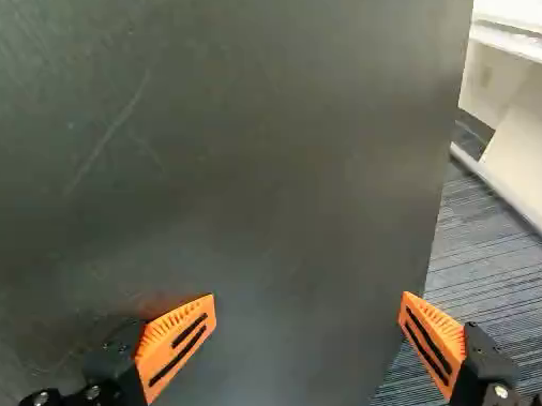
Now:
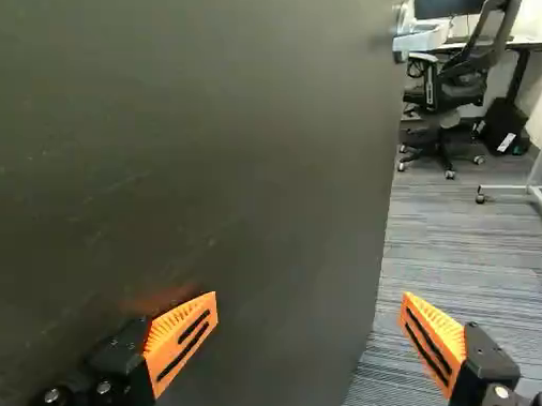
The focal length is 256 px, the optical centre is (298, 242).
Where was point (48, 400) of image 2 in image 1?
on the gripper
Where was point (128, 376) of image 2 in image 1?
on the gripper
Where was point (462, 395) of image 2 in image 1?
on the gripper
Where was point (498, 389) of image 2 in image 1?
on the gripper
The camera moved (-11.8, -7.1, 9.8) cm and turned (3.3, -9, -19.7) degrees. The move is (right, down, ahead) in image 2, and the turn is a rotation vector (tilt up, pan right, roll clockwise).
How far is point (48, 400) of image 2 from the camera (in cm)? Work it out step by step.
Match in image 1: it moves with the camera, so can't triangulate
Estimated depth ≈ 10.0 cm
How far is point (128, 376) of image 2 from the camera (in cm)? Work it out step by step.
Match in image 1: it moves with the camera, so can't triangulate
Estimated depth ≈ 11.0 cm
